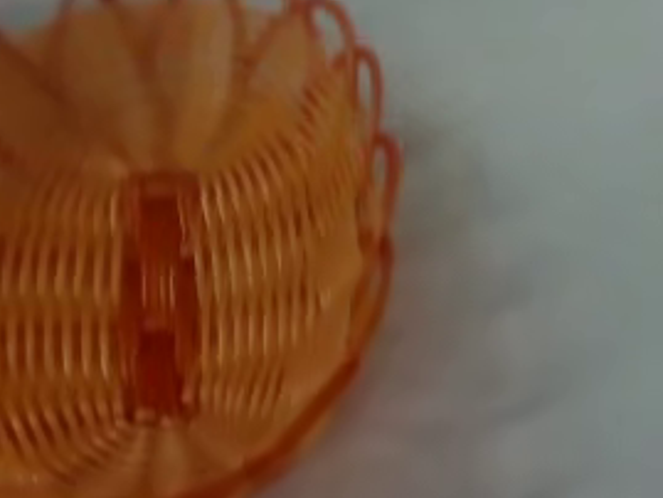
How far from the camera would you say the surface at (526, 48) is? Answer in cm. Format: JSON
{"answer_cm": 40.9}

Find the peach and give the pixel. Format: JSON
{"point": null}

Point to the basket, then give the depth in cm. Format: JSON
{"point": [99, 274], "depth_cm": 36.9}

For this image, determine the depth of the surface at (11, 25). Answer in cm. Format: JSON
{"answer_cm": 45.4}

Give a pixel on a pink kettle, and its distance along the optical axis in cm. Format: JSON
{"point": null, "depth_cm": null}

